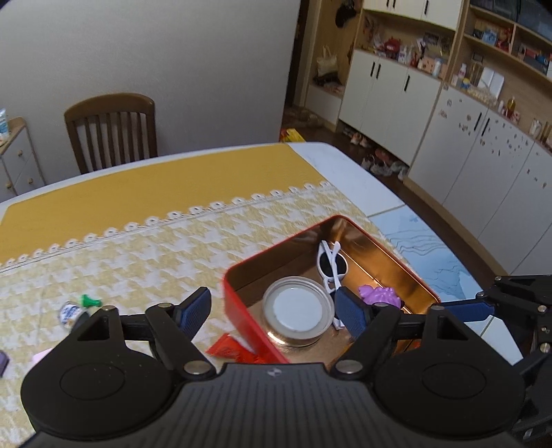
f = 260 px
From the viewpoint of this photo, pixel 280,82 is 1.2 m away.
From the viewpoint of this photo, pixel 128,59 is 0.7 m away.
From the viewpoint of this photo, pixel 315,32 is 2.2 m away.
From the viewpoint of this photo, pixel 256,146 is 0.6 m away.
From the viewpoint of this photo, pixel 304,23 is 2.3 m away.
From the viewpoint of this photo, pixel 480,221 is 1.4 m away.
